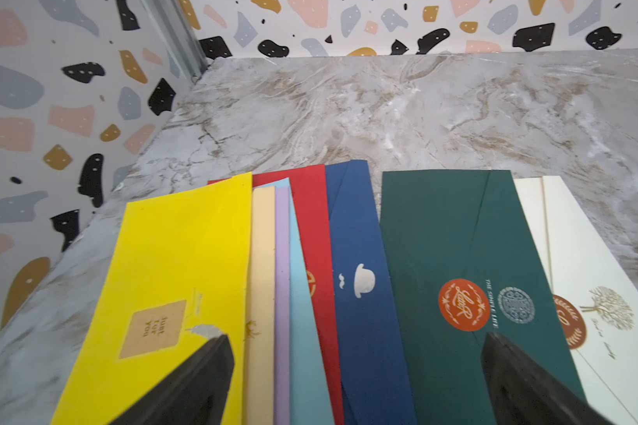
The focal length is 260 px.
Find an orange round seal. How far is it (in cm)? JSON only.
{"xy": [464, 302], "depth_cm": 16.6}
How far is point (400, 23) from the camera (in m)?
0.387
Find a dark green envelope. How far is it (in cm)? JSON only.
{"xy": [453, 224], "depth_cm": 20.2}
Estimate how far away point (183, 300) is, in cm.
16.9
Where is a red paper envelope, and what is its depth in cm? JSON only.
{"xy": [308, 177], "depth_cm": 23.8}
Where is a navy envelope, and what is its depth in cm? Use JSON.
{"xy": [375, 387], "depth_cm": 14.1}
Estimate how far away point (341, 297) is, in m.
0.172
